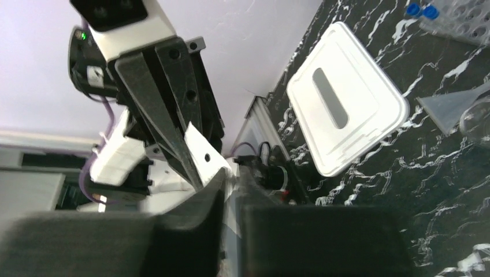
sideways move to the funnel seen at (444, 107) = 28 cm to the right
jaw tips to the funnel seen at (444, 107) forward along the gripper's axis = 16 cm
